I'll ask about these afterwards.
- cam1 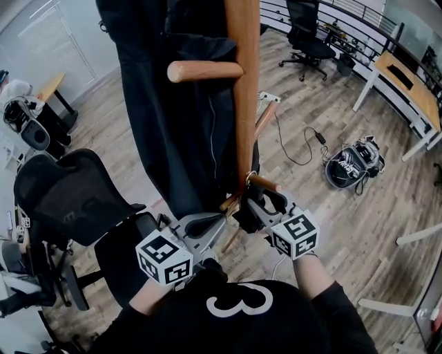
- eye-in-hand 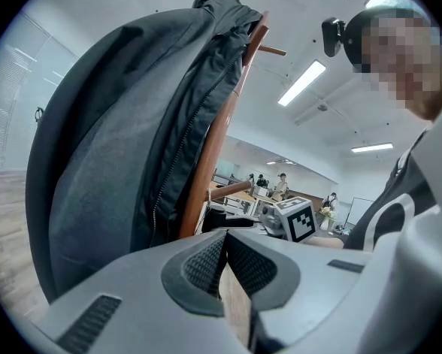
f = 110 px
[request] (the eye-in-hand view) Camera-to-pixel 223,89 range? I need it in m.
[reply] 0.15m.
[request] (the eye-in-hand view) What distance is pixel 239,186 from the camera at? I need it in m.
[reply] 0.21m.
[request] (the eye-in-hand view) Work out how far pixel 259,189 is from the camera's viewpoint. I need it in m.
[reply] 3.55m.
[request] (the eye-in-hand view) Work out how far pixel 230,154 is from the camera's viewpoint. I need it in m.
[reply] 4.16m.
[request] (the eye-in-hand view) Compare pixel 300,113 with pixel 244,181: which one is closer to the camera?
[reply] Pixel 244,181.
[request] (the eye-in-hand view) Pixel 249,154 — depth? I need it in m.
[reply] 4.15m.
